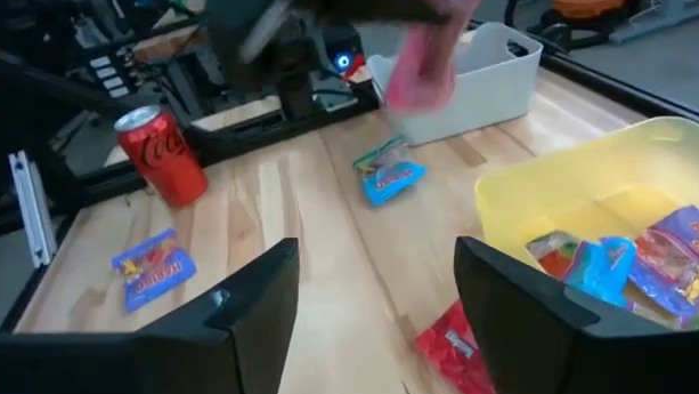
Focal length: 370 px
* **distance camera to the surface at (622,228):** 12.1 inches
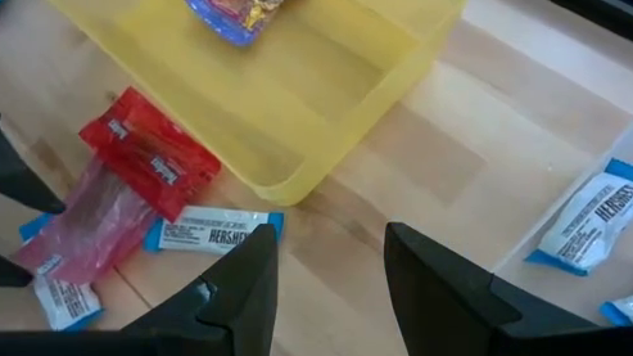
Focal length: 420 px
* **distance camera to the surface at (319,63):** 12.5 inches
